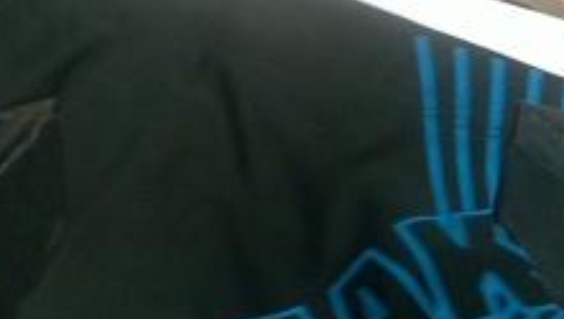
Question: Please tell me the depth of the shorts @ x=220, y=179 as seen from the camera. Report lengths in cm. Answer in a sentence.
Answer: The distance from the camera to the shorts @ x=220, y=179 is 19.8 cm.

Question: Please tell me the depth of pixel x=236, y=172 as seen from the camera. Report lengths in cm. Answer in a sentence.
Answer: The distance from the camera to pixel x=236, y=172 is 19.9 cm.

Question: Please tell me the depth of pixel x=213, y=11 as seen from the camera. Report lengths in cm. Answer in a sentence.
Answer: The distance from the camera to pixel x=213, y=11 is 22.9 cm.

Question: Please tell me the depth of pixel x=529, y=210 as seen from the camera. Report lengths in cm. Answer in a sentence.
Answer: The distance from the camera to pixel x=529, y=210 is 9.2 cm.

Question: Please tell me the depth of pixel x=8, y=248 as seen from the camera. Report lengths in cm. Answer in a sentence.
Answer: The distance from the camera to pixel x=8, y=248 is 7.0 cm.

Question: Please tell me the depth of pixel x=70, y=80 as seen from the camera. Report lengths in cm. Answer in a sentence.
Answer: The distance from the camera to pixel x=70, y=80 is 22.4 cm.

